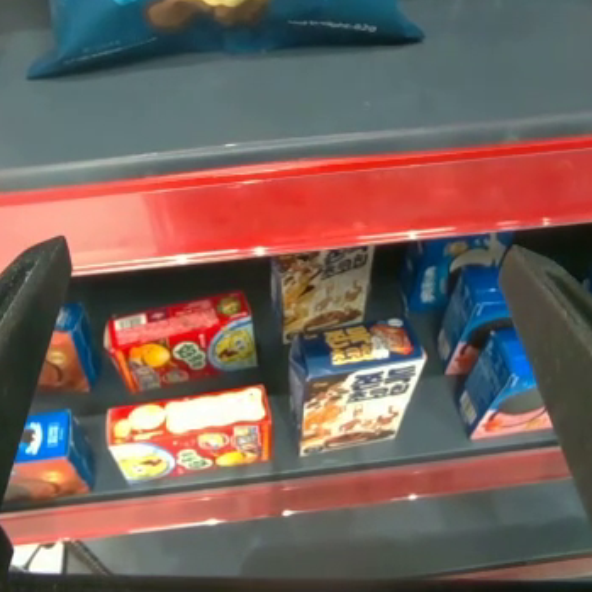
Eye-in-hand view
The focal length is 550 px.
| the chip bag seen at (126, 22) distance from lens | 259 millimetres |
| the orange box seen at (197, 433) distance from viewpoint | 526 millimetres |
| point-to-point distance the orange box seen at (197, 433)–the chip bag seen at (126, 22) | 373 millimetres |
